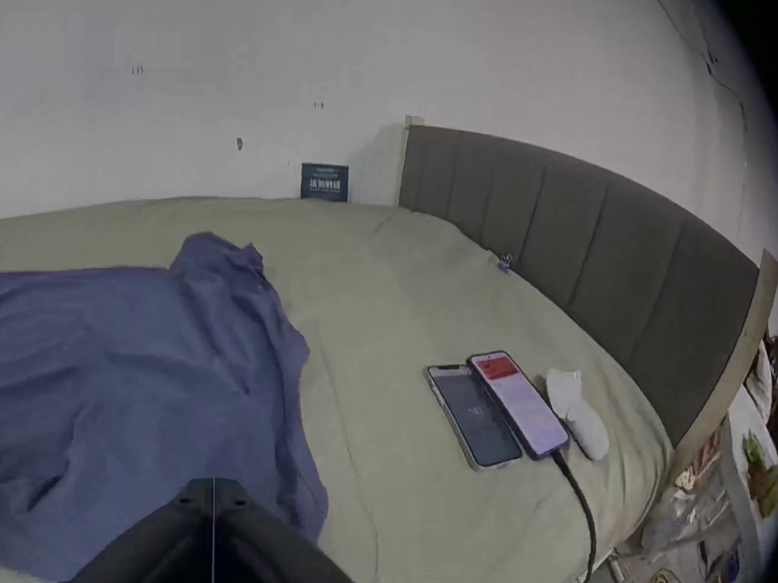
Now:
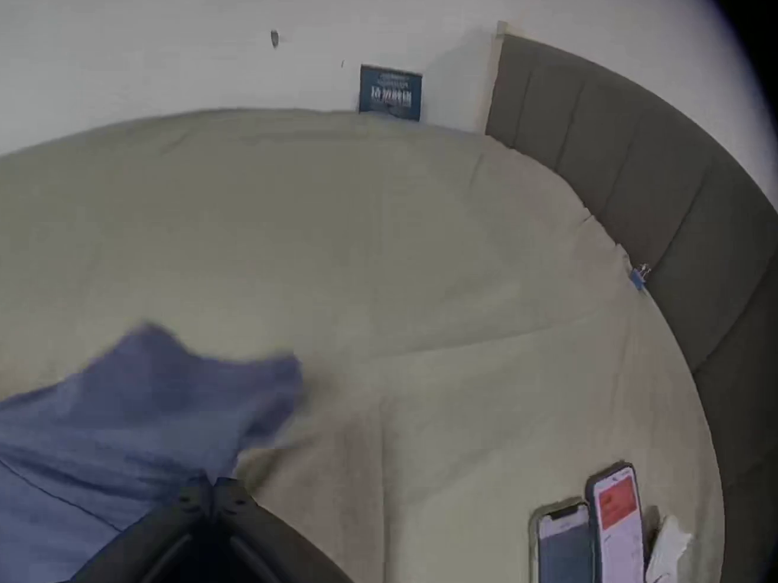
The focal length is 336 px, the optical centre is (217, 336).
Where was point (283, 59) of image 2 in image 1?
[244, 159]
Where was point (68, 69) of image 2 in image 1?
[72, 151]
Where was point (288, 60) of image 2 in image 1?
[248, 160]
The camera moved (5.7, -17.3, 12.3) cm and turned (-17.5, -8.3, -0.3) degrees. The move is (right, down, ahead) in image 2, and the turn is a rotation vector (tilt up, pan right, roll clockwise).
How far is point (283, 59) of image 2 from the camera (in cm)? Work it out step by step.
In image 1: (244, 159)
Lens distortion: too large to triangulate
Estimated depth: about 69.0 cm
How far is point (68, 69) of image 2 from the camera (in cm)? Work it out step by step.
In image 1: (72, 151)
Lens distortion: too large to triangulate
Estimated depth: about 72.8 cm
